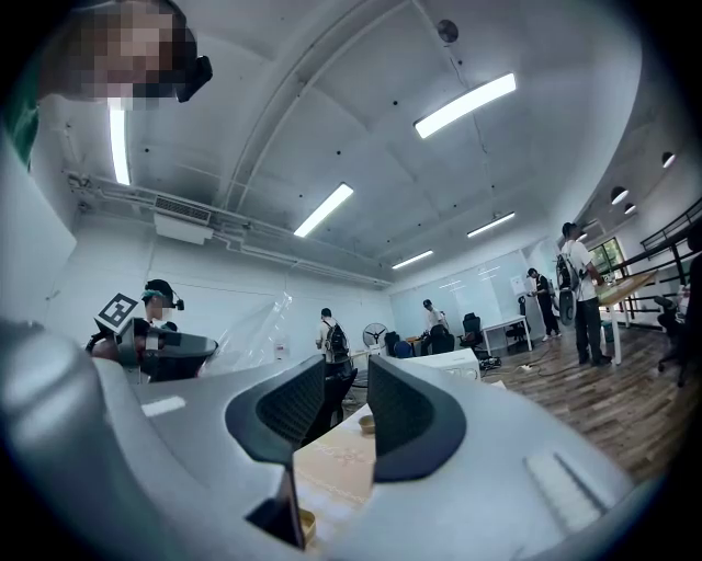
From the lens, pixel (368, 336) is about 453 centimetres away.
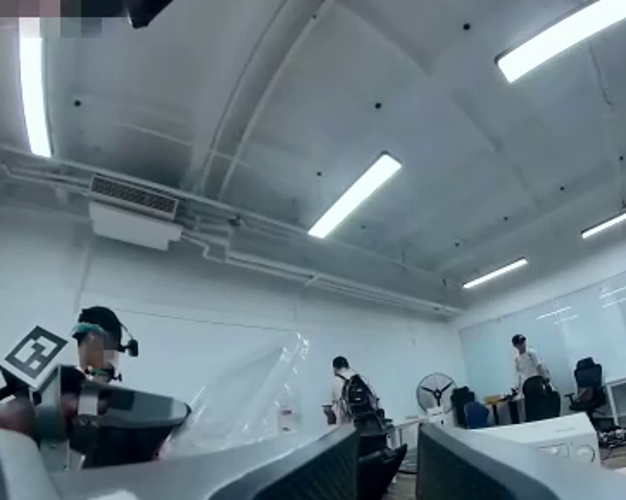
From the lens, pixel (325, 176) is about 323 centimetres away.
